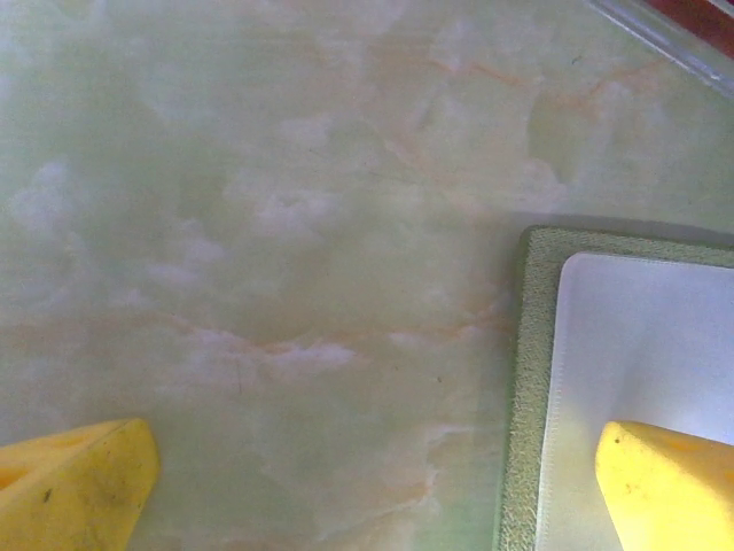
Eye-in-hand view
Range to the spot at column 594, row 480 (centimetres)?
Roughly 10.6cm from the viewpoint.
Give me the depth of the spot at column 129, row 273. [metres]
Looks like 0.093m.
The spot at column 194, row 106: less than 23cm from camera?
yes
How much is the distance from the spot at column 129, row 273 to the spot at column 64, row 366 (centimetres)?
2.3cm or so.
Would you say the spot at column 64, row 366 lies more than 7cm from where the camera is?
yes
